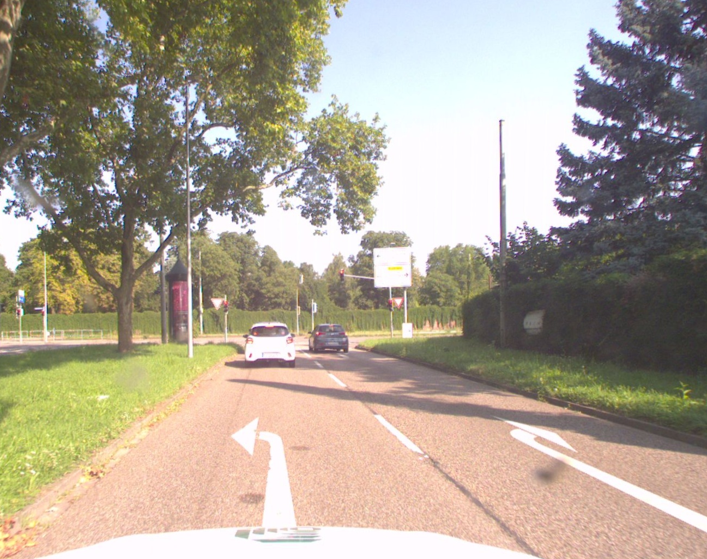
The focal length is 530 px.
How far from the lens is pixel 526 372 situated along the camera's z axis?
12805mm

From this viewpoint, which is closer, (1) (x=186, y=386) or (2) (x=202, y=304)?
(1) (x=186, y=386)

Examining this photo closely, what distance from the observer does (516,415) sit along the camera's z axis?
28.3 ft

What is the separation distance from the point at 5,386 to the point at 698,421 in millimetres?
11174

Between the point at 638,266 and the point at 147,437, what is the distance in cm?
1373

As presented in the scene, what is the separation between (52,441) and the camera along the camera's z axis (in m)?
5.14

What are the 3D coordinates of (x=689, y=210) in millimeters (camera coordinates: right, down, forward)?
(8366, -1652, 15304)

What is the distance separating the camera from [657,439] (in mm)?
7097

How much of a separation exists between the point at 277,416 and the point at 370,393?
3.27m

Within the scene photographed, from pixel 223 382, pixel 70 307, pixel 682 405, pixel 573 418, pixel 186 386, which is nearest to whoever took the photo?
pixel 682 405

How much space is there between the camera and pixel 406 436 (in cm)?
698

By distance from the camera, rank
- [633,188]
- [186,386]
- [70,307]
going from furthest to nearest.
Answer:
[70,307] > [633,188] > [186,386]

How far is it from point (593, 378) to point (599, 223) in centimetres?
749

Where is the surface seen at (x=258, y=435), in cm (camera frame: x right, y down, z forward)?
(-129, 205, 678)

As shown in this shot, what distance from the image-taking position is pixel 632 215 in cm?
1770

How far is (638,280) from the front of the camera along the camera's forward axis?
1436 cm

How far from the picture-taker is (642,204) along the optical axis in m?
17.6

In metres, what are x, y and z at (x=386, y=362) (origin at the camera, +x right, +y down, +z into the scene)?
(1.08, 3.07, 19.84)

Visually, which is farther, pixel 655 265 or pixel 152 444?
pixel 655 265

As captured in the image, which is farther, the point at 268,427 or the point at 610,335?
the point at 610,335

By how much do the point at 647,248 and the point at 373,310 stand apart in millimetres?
57961

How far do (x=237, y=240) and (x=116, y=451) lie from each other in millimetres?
72237

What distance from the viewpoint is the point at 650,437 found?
7.30m
